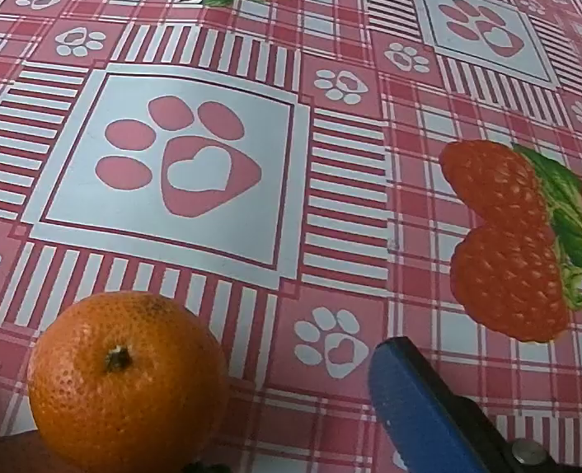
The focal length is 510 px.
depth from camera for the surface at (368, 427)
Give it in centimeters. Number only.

11.7

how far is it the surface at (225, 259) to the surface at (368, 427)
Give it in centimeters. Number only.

5.7

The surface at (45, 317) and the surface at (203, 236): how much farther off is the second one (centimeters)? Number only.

2.2

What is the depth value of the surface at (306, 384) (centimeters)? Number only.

11.9

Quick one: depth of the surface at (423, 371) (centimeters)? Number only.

10.1

